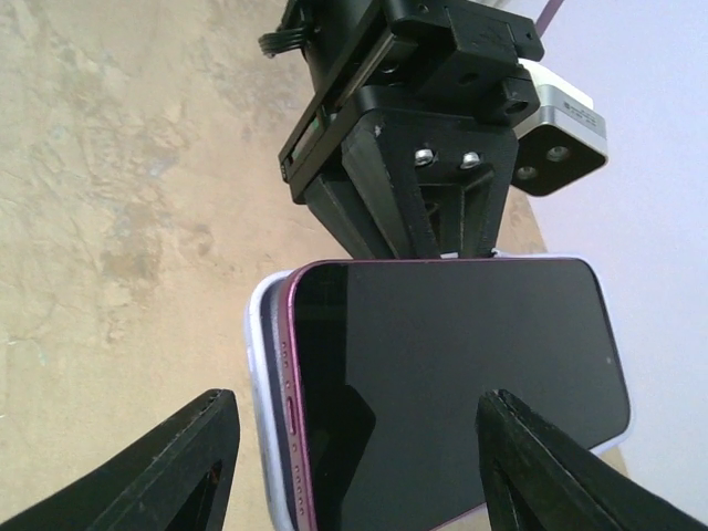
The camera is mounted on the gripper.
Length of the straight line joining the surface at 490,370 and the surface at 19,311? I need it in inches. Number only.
12.0
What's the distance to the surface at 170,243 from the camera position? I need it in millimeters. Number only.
354
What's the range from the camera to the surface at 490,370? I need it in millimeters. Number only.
129
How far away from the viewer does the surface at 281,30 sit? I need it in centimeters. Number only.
17.1
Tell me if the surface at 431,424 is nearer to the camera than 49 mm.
no
